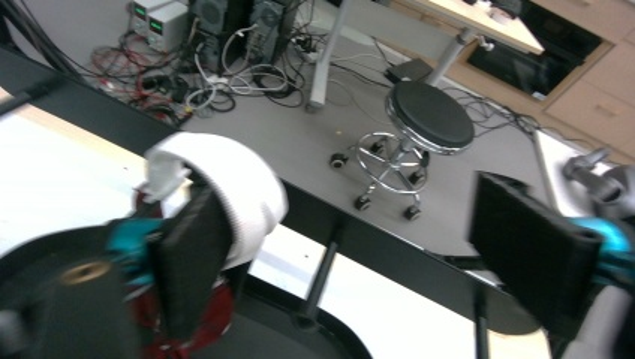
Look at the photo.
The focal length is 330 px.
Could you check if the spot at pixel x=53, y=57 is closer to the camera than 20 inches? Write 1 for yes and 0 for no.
0

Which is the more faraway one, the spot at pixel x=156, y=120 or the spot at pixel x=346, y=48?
the spot at pixel x=346, y=48

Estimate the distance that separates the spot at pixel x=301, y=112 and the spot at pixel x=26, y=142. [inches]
50.1 inches

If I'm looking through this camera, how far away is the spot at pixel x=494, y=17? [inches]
46.9 inches

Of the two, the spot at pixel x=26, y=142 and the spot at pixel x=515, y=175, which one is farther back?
the spot at pixel x=515, y=175

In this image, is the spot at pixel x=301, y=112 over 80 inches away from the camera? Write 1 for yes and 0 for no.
0

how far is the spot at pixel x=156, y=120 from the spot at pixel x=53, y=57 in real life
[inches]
51.2 inches

